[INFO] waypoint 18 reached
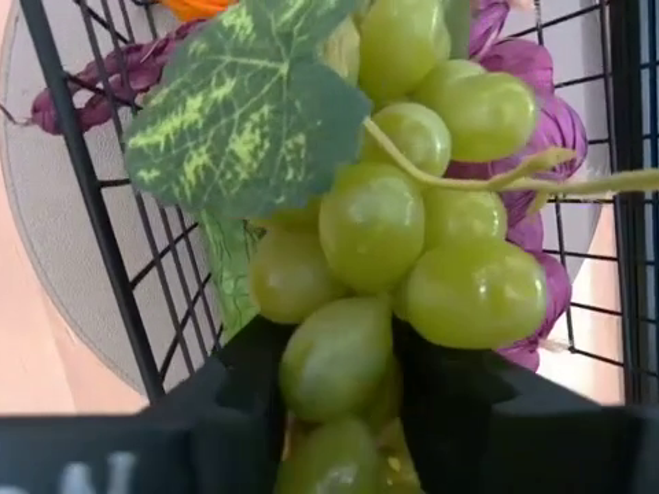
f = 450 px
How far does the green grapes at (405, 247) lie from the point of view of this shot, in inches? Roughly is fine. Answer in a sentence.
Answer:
Its depth is about 3 in.
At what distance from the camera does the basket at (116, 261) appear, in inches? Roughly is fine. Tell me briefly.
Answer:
Approximately 5 in.
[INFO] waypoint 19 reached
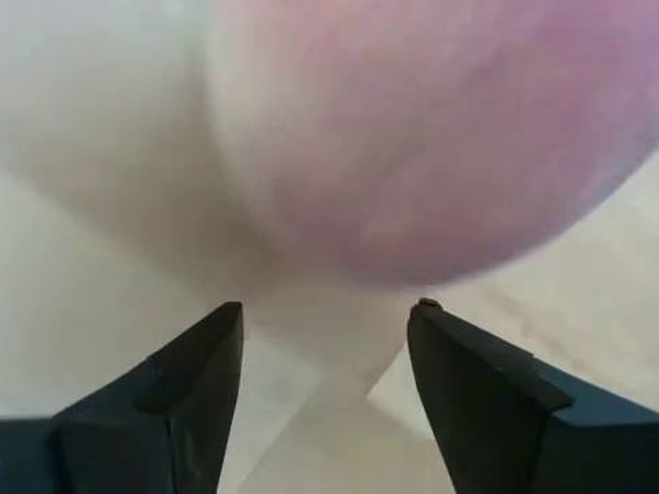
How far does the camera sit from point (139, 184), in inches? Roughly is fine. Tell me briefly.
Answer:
Around 4 in.
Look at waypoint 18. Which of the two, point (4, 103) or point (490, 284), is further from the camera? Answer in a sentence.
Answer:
Point (4, 103) sits farther back.
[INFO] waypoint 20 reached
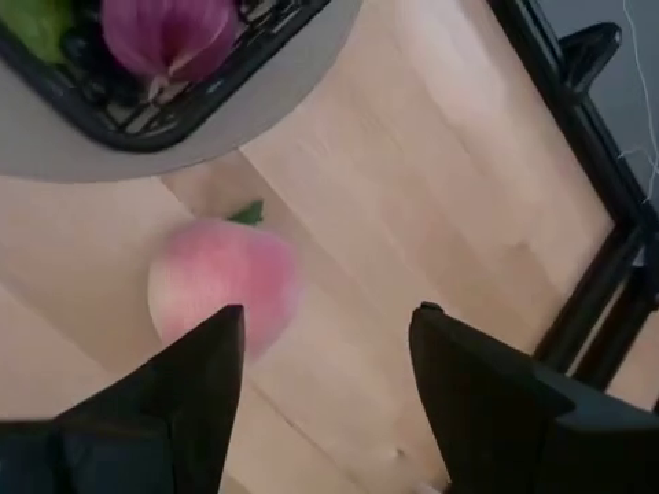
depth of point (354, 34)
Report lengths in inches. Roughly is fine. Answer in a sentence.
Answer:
It's about 12 in away.
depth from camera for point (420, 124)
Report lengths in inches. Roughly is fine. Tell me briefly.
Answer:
Maybe 13 in.
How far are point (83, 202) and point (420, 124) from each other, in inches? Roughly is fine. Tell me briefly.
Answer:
Estimated: 9 in.
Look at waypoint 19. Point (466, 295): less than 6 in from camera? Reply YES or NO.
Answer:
YES
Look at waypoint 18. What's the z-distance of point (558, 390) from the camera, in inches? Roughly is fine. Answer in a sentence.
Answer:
Point (558, 390) sits about 3 in away.
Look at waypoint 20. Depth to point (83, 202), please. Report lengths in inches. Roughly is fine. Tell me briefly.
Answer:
Somewhere near 9 in.
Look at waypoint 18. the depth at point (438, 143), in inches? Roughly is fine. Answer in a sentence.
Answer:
The camera is 3 in from point (438, 143).
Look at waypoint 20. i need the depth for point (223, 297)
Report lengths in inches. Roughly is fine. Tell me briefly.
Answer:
Roughly 9 in from the viewpoint.
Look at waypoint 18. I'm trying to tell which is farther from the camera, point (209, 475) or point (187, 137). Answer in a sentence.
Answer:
That's point (187, 137).
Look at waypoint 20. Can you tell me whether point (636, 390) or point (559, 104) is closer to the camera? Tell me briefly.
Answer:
Point (559, 104), by the look of it.
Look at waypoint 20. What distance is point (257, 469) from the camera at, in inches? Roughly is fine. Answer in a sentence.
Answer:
It's about 10 in away.
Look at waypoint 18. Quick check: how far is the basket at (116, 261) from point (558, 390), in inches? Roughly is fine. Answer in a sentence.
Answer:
It's about 4 in.
